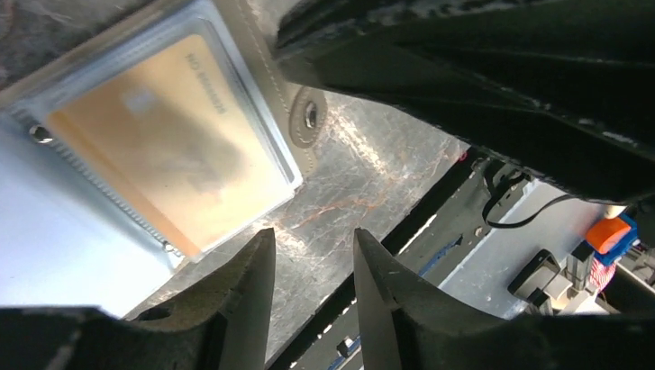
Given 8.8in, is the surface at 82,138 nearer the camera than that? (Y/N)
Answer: Y
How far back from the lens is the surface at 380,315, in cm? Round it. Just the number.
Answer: 8
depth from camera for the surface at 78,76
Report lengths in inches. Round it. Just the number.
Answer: 5
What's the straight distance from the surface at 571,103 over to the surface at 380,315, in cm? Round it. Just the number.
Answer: 5
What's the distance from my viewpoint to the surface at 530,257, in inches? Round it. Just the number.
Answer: 22
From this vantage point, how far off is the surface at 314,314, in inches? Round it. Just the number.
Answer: 12
